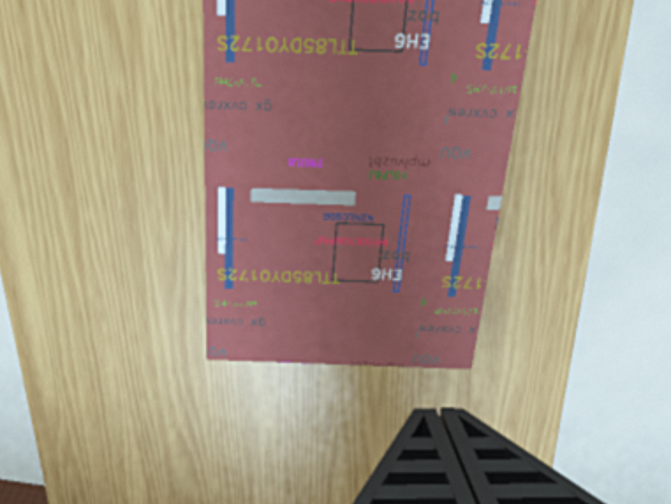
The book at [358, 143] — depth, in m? about 0.268 meters
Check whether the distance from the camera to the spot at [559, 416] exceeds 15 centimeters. yep
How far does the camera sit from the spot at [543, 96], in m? about 0.284 meters
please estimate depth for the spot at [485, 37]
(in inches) about 10.0 inches
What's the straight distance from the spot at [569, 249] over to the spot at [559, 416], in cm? about 9.7 centimeters
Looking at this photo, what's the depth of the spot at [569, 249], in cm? about 31.6 centimeters
